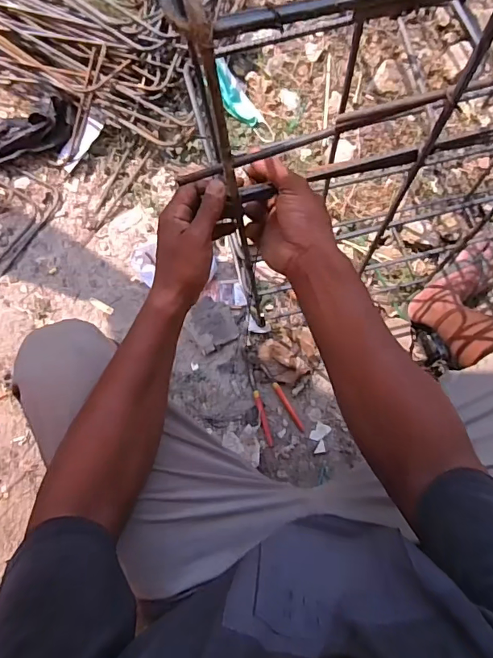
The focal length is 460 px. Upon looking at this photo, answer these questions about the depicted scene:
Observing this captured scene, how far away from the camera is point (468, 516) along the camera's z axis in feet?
1.172

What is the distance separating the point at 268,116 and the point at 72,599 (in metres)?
1.060

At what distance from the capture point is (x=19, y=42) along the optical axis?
100.6cm

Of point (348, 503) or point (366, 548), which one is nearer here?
point (366, 548)

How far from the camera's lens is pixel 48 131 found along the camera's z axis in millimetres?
1027

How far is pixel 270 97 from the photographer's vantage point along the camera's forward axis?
43.59 inches

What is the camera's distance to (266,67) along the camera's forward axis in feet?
3.616

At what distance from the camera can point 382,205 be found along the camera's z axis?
1.099 m

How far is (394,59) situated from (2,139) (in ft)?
3.024

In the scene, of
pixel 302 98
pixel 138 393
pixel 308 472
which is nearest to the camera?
pixel 138 393

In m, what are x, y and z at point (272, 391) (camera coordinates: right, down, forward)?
(0.057, 0.136, 1.012)

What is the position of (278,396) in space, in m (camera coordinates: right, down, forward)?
(0.069, 0.147, 1.012)

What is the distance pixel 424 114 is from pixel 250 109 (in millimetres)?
412

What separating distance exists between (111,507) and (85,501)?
25 millimetres

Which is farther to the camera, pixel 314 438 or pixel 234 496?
pixel 314 438

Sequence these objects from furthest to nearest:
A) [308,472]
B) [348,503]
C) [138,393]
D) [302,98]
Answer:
[302,98]
[308,472]
[348,503]
[138,393]

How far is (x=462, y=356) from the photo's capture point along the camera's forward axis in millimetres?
791

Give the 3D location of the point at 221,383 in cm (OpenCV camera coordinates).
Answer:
(-5.4, 11.9, 101.3)

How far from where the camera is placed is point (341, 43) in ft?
3.680

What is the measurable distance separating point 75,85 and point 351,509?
99.1 centimetres

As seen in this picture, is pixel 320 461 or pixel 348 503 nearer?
pixel 348 503

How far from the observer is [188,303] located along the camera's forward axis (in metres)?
0.469

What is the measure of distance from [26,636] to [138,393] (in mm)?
205
